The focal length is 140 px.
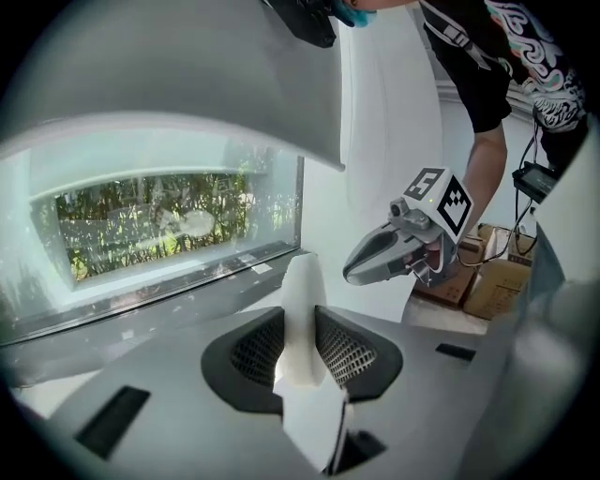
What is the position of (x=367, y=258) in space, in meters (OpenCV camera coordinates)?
(0.087, 0.023, 0.171)

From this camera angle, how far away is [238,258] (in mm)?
403

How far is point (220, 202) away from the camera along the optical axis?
0.37 metres

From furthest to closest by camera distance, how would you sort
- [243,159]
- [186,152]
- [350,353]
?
1. [243,159]
2. [186,152]
3. [350,353]

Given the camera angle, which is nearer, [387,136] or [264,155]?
[387,136]

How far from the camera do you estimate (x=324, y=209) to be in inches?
16.52

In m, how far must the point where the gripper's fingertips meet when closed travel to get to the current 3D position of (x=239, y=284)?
0.24

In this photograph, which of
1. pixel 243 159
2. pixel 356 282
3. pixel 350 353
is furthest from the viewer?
pixel 243 159

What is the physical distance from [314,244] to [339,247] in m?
0.09

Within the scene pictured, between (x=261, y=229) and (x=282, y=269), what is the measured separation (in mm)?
198

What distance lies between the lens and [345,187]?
0.37 meters

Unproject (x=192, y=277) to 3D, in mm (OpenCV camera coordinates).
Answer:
(-263, 93, 292)

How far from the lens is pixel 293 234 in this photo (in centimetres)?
50.4

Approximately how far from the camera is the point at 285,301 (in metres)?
0.10

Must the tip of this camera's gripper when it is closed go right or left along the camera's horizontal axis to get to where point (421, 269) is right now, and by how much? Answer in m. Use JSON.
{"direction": "right", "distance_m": 0.124}

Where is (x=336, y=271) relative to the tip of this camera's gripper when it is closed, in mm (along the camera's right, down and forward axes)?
(104, 44, 320)

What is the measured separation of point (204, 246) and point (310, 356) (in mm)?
388

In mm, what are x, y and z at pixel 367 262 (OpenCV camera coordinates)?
(83, 27, 166)

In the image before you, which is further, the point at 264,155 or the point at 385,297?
the point at 264,155

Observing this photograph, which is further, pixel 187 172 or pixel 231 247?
pixel 231 247

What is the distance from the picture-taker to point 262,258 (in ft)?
1.36

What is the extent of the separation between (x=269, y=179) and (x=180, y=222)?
326 millimetres

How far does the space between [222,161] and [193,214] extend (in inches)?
6.91

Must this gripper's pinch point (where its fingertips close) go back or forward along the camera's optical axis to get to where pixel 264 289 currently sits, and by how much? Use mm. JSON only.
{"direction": "forward", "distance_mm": 215}

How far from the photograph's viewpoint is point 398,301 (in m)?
0.32

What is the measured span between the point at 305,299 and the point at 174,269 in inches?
14.59

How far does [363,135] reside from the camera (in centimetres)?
31.1
